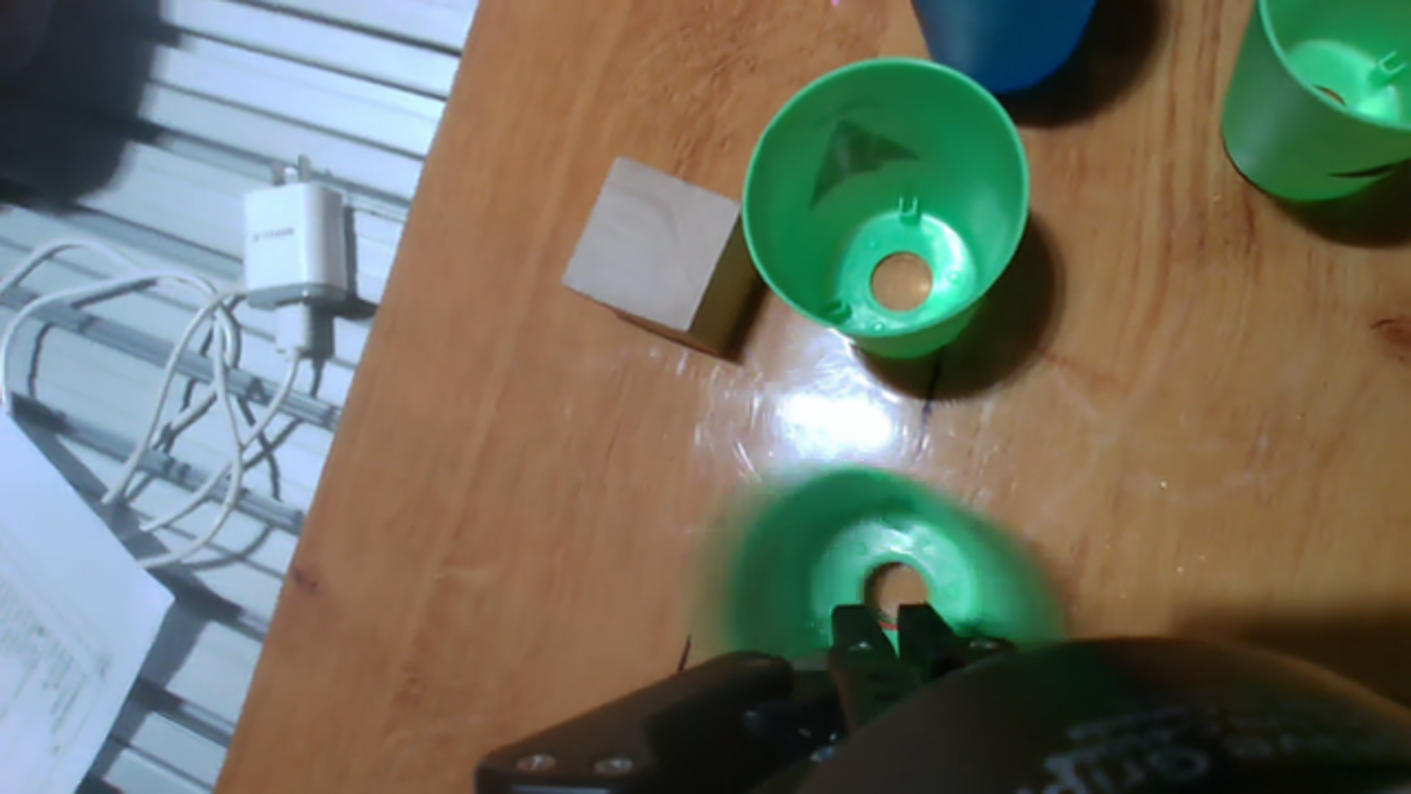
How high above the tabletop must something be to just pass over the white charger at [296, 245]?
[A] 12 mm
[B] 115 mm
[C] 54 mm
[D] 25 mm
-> D
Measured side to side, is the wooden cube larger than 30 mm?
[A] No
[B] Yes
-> B
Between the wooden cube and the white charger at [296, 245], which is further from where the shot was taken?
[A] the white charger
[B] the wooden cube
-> A
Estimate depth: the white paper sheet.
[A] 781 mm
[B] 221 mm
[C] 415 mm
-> C
